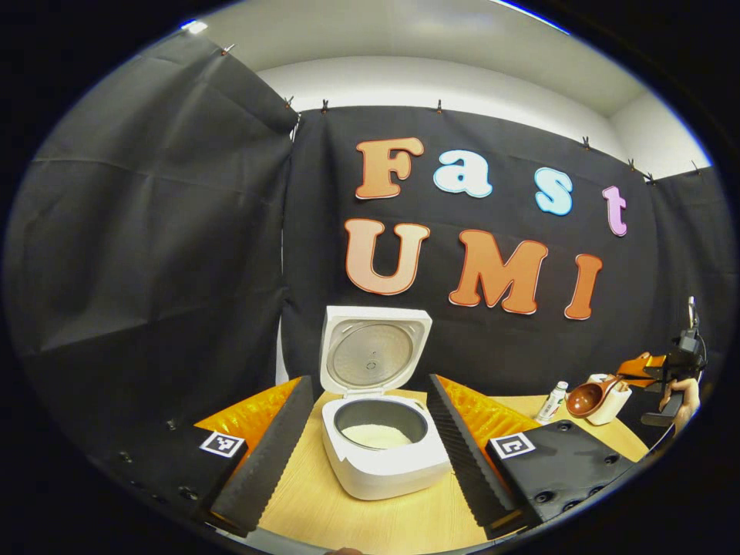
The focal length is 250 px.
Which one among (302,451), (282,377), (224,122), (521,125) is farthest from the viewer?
(282,377)

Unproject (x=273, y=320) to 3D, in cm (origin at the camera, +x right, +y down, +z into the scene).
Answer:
(-42.0, 21.0, 99.7)

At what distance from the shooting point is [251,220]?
0.81 metres

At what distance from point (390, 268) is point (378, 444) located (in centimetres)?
67.2

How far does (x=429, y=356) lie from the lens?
890mm

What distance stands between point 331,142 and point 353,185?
29.8cm

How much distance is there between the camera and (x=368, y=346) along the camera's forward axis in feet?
1.59

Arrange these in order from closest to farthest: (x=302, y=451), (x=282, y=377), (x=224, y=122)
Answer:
(x=302, y=451), (x=224, y=122), (x=282, y=377)

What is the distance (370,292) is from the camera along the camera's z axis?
0.95 metres

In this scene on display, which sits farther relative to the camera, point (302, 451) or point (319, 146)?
point (319, 146)

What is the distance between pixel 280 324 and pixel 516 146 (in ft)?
4.53

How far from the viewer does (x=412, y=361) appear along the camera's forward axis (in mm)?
512

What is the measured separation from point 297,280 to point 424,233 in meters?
0.57

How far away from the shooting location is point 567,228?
73.2cm

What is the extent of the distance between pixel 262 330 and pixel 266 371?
0.809 feet

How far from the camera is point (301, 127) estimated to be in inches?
38.97

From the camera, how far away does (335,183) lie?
977 millimetres

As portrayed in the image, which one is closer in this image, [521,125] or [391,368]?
[391,368]

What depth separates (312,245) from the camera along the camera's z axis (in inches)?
40.13

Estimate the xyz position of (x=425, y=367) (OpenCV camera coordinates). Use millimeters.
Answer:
(220, 401, 894)

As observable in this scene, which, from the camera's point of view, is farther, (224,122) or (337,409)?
(224,122)

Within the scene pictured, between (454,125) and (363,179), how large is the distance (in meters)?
0.50

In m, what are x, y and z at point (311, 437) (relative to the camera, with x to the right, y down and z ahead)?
(-0.154, 0.469, 0.499)
